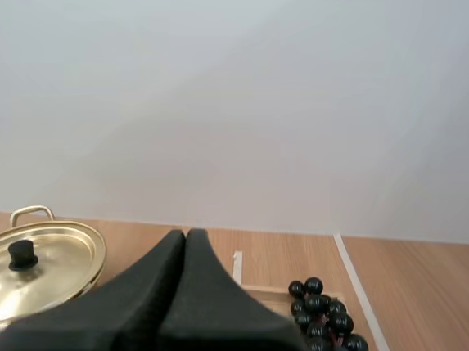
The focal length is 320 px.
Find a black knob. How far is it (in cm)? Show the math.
Position in the image: (23, 257)
Edge pixels: (22, 240), (24, 270)
Size in the image = sqrt((24 - 22)**2 + (270 - 240)**2) = 30 px
Physical size ~ 3.2 cm
Depth = focal length * physical size / size in the image = 320 * 3.2 / 30 = 34.1 cm
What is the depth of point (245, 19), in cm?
41.3
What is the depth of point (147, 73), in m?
0.45
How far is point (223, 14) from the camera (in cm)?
41.2
